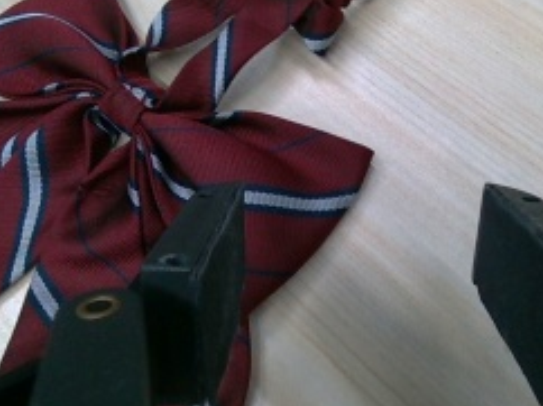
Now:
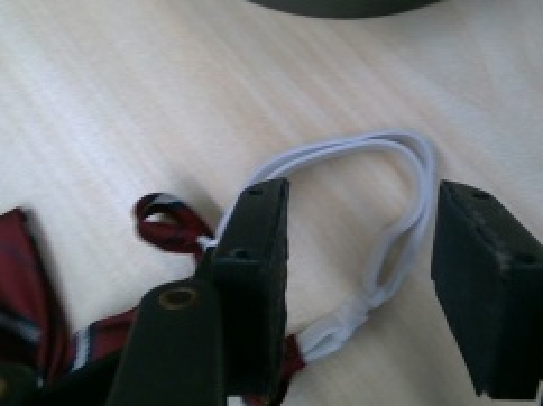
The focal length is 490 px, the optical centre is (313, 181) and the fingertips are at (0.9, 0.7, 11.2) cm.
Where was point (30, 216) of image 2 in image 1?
out of view
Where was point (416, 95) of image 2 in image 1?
out of view
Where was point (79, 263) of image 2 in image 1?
[148, 0]
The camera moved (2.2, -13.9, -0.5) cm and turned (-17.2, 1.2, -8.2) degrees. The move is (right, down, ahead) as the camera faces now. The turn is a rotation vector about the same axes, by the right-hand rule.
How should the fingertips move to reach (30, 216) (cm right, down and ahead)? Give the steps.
Same point in image 1: out of view, so can't triangulate
Depth ≈ 14.3 cm
Right of the camera = (x − centre x) × depth / focal length = (30 − 313) × 14.3 / 490 = -8.3 cm
Down from the camera = (y − centre y) × depth / focal length = (216 − 181) × 14.3 / 490 = 1.0 cm
Offset = (right, down, depth) − fingertips = (-8.3, 1.0, 14.3) − (0.9, 0.7, 11.2) = (-9.2, 0.3, 3.1) cm
Between the fingers? no
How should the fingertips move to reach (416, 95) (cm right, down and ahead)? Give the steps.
Same point in image 1: out of view, so can't triangulate
Depth ≈ 13.9 cm
Right of the camera = (x − centre x) × depth / focal length = (416 − 313) × 13.9 / 490 = 2.9 cm
Down from the camera = (y − centre y) × depth / focal length = (95 − 181) × 13.9 / 490 = -2.4 cm
Offset = (right, down, depth) − fingertips = (2.9, -2.4, 13.9) − (0.9, 0.7, 11.2) = (2.0, -3.1, 2.7) cm
Between the fingers? no
